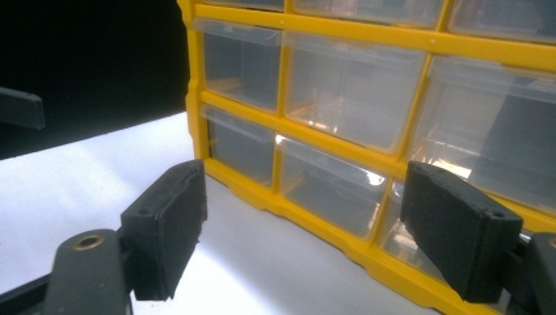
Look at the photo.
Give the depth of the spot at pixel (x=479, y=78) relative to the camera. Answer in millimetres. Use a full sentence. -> In camera coordinates, the spot at pixel (x=479, y=78) has a depth of 168 millimetres.
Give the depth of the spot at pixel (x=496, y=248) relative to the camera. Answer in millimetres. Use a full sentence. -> In camera coordinates, the spot at pixel (x=496, y=248) has a depth of 66 millimetres.
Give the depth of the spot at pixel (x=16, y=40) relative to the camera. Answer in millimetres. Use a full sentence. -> In camera coordinates, the spot at pixel (x=16, y=40) has a depth of 392 millimetres.
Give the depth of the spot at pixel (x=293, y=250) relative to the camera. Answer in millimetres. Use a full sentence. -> In camera coordinates, the spot at pixel (x=293, y=250) has a depth of 295 millimetres.
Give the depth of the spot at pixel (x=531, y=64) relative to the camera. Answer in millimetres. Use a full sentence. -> In camera coordinates, the spot at pixel (x=531, y=64) has a depth of 153 millimetres.
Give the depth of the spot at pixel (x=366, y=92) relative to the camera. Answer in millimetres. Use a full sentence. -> In camera coordinates, the spot at pixel (x=366, y=92) has a depth of 228 millimetres.
